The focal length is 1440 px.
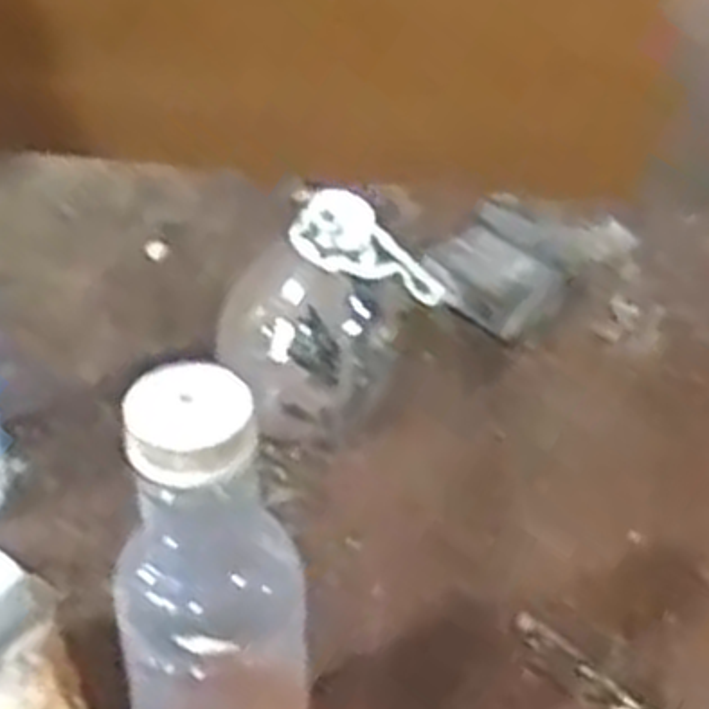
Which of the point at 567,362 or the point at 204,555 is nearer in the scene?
the point at 204,555

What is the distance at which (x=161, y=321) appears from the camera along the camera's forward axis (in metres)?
0.837

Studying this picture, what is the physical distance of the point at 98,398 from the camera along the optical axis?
0.780 meters

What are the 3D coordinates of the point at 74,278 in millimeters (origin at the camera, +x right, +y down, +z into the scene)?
(-164, -46, 864)

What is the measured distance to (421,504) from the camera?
718mm

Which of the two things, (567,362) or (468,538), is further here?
(567,362)

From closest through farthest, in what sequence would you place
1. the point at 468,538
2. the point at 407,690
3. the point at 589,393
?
1. the point at 407,690
2. the point at 468,538
3. the point at 589,393

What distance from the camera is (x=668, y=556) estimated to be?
674mm

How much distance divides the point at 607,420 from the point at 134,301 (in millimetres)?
285

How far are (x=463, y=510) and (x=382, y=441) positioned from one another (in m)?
0.061

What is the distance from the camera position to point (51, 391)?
30.56 inches

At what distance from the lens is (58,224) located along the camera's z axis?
0.901m

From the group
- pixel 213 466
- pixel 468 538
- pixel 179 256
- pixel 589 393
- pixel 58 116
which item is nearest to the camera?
pixel 213 466

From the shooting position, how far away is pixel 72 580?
673 millimetres

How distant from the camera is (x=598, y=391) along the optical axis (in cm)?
77.5

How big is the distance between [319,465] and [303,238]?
11.7 cm

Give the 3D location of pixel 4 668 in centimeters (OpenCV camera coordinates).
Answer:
(-12.6, 11.4, 54.4)

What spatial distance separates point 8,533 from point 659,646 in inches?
12.16

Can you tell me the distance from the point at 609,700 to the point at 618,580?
0.215ft

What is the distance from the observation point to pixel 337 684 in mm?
626

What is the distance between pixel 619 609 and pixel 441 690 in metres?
0.093

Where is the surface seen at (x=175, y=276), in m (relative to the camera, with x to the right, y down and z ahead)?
(-0.105, -0.047, 0.862)

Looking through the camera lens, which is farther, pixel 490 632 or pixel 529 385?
pixel 529 385
